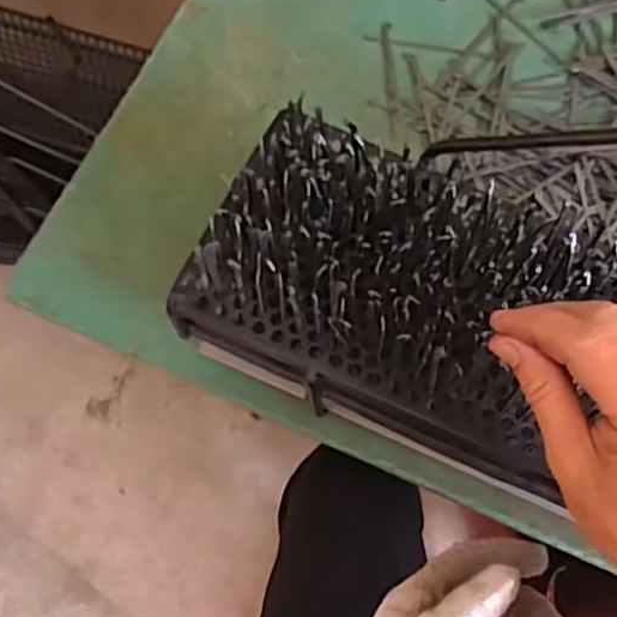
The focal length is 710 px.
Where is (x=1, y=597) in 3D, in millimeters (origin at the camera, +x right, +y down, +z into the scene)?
(-451, 437, 1065)

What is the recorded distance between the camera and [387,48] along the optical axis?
1.916ft

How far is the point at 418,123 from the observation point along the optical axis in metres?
0.554

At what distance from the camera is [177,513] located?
1.030 meters

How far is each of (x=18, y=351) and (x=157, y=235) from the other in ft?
2.394

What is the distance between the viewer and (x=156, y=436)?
111.5cm

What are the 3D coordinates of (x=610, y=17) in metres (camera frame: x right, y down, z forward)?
(0.242, -0.225, 0.579)

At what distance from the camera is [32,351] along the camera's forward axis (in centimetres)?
117.5

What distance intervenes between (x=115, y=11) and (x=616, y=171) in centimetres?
118.0

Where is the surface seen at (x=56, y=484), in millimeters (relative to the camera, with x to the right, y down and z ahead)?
(-379, 280, 1118)

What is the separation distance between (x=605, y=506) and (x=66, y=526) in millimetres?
992

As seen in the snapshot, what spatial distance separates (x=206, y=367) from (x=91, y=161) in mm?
180

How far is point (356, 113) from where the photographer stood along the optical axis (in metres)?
0.560

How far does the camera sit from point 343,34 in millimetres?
594

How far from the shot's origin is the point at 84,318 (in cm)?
51.8

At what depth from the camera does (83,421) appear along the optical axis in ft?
3.738

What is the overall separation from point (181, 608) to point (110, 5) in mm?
1083
